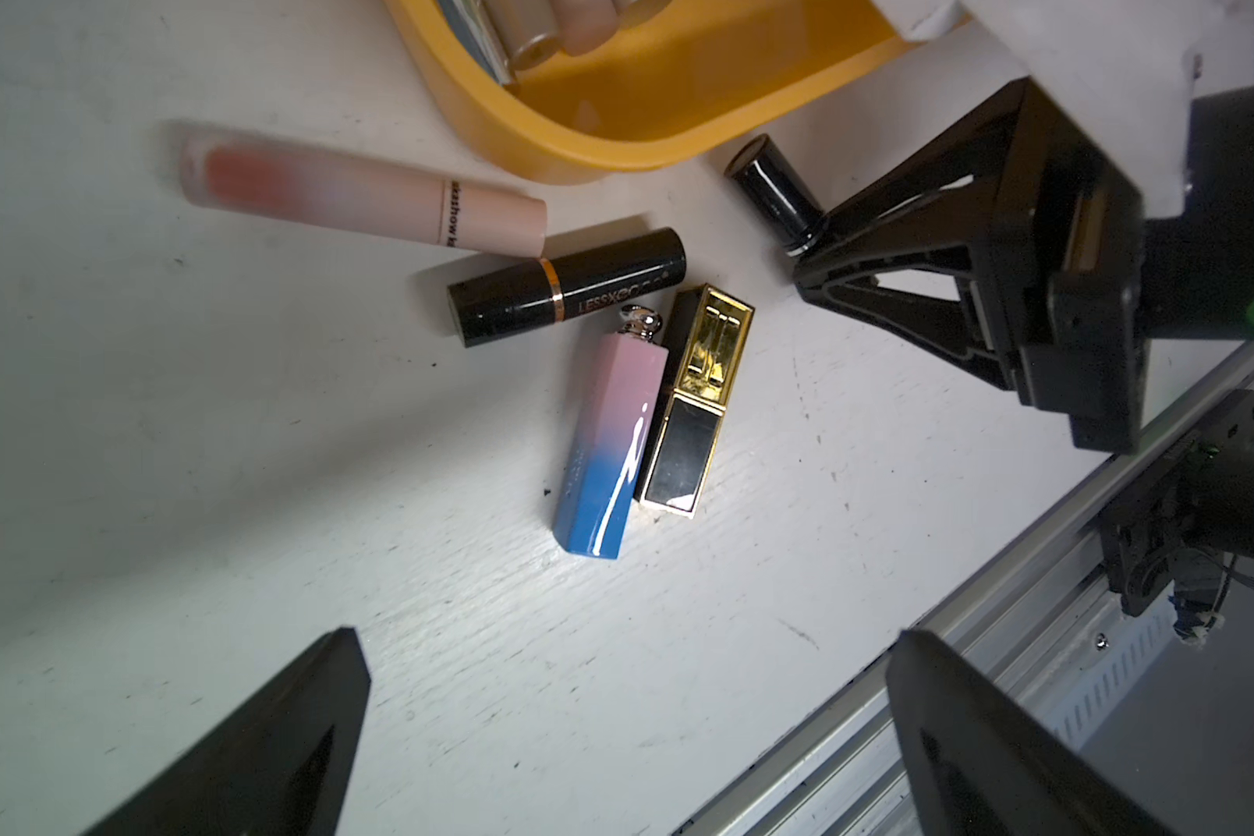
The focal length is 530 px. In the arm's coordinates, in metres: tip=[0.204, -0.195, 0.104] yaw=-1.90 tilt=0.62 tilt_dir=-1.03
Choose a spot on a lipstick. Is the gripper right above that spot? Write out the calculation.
Lipstick: pixel (630, 359)
Spot straight below the gripper: (530, 516)
Gap right in the image ~ 0.028 m
Gap up in the image ~ 0.050 m
Image right, in the arm's axes = (cos(yaw), sin(yaw)) = (cos(-1.90), sin(-1.90)) = (-0.323, -0.946)
Image up, in the arm's axes = (-sin(yaw), cos(yaw)) = (0.946, -0.323)
Move = gap right * image right + gap up * image up = 0.028 * (-0.323, -0.946) + 0.050 * (0.946, -0.323) = (0.038, -0.043) m
Goal = tip + move = (0.204, -0.195) + (0.038, -0.043) = (0.242, -0.238) m
Length of the move = sqrt(0.038**2 + (-0.043)**2) = 0.057 m
Lined up (within 0.02 m)? 0.057 >= 0.02, so no
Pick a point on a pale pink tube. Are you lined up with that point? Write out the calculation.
Pale pink tube: pixel (245, 175)
Spot straight below the gripper: (530, 516)
Gap right in the image ~ -0.076 m
Gap up in the image ~ 0.096 m
Image right, in the arm's axes = (cos(yaw), sin(yaw)) = (cos(-1.90), sin(-1.90)) = (-0.323, -0.946)
Image up, in the arm's axes = (-sin(yaw), cos(yaw)) = (0.946, -0.323)
Move = gap right * image right + gap up * image up = -0.076 * (-0.323, -0.946) + 0.096 * (0.946, -0.323) = (0.115, 0.041) m
Goal = tip + move = (0.204, -0.195) + (0.115, 0.041) = (0.319, -0.154) m
Length of the move = sqrt(0.115**2 + 0.041**2) = 0.122 m
Lined up (within 0.02 m)? 0.122 >= 0.02, so no
